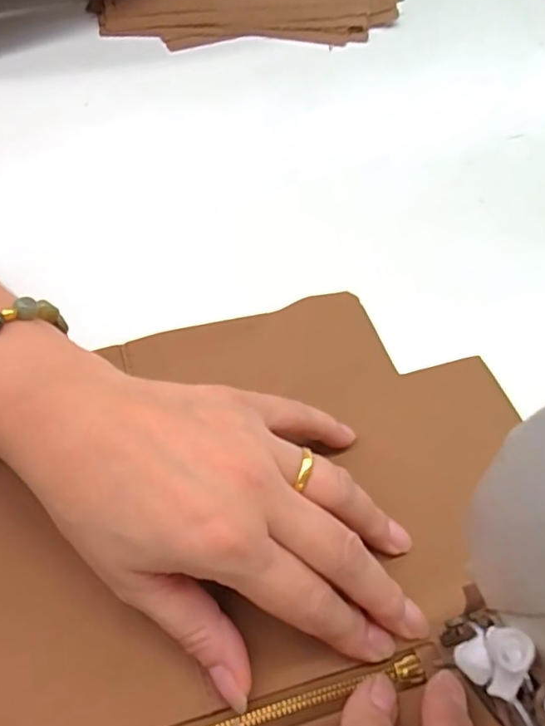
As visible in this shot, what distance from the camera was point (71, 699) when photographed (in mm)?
196

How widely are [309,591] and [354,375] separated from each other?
117mm

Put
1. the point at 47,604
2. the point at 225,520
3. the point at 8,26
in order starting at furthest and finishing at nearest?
1. the point at 8,26
2. the point at 47,604
3. the point at 225,520

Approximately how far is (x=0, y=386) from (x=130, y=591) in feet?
0.302

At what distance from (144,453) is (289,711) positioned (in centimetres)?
11.4

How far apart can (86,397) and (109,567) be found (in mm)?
64

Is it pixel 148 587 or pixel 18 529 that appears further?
pixel 18 529

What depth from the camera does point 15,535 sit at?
21.7 cm

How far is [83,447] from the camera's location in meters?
0.189

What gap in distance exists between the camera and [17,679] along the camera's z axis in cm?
19.5

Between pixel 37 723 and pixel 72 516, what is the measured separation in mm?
79

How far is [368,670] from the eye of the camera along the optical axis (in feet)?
0.709

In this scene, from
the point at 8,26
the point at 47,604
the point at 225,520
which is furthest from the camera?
the point at 8,26

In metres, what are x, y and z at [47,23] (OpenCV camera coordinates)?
(-0.179, -0.269, 0.399)

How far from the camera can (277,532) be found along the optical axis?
0.633 ft

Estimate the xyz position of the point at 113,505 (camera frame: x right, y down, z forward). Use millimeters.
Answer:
(-57, 51, 185)

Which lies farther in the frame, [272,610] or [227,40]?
[227,40]

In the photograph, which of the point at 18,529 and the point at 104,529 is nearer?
the point at 104,529

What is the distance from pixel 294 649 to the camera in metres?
0.218

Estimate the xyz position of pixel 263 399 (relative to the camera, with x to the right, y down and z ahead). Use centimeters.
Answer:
(-0.5, 1.6, 23.3)

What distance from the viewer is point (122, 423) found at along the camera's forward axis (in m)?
0.195

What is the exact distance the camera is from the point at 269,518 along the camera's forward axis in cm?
19.1

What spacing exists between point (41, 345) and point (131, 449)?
6.0 centimetres
